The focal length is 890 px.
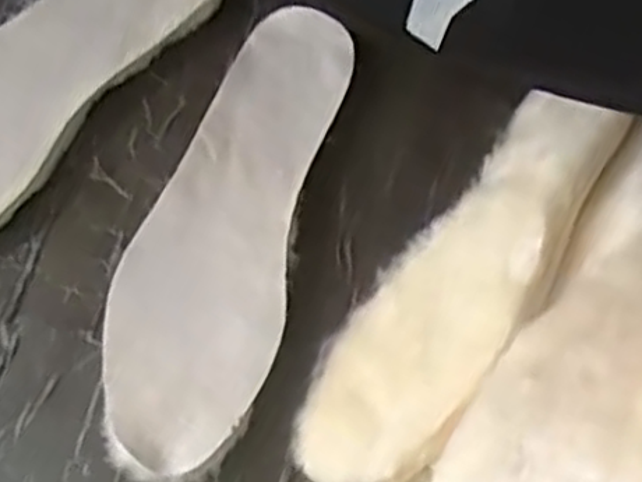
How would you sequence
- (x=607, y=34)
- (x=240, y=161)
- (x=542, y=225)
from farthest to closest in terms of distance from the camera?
1. (x=240, y=161)
2. (x=542, y=225)
3. (x=607, y=34)

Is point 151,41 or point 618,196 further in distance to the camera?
point 151,41

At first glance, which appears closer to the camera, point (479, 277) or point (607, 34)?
point (607, 34)

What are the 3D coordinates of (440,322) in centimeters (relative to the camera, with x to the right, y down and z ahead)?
(6.0, 4.2, 45.6)

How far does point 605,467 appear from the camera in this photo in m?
0.38

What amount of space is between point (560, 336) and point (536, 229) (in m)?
0.06

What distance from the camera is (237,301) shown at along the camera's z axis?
48.8 centimetres

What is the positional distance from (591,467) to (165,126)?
0.30 m

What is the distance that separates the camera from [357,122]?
0.53 metres

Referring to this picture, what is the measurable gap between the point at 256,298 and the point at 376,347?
0.07 metres

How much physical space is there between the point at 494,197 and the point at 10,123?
27.4 centimetres

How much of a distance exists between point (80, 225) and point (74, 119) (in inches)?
2.47

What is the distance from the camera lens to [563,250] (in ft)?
1.50

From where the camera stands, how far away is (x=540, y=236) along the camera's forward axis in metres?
0.45

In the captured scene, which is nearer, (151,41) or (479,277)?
(479,277)

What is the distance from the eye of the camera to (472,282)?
1.499 ft

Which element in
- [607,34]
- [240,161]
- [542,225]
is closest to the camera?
[607,34]

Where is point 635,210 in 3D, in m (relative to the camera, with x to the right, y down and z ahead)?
(0.151, -0.013, 0.450)

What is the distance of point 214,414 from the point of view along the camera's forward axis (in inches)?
18.32

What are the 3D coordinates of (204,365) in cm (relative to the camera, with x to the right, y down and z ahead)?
(-6.4, 6.8, 47.5)

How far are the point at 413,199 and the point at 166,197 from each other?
0.14 m

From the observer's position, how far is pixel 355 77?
533 mm

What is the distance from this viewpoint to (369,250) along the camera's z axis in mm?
512
